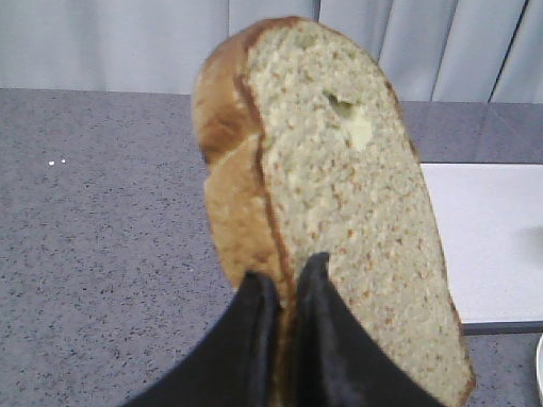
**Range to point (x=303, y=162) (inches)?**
Roughly 5.0 in from the viewpoint.

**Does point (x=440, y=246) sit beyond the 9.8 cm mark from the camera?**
yes

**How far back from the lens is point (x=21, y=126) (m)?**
I'd estimate 0.607 m.

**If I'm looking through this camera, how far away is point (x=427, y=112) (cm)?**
Roughly 73.0 cm from the viewpoint.

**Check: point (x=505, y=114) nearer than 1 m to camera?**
yes

